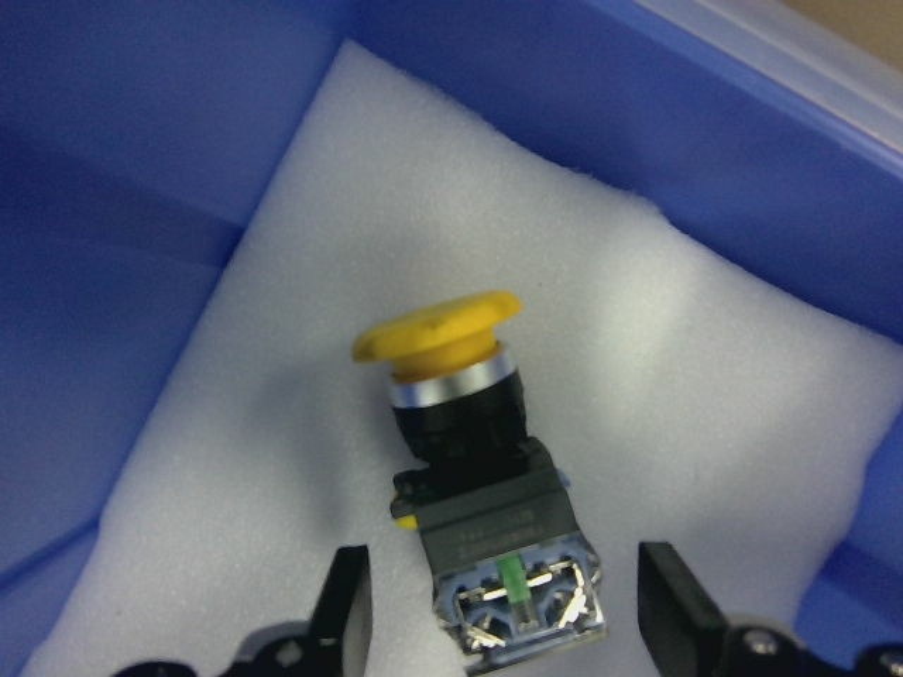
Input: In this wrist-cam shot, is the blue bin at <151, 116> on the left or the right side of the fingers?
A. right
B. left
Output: B. left
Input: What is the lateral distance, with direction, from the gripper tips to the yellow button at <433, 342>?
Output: left: 0.017 meters
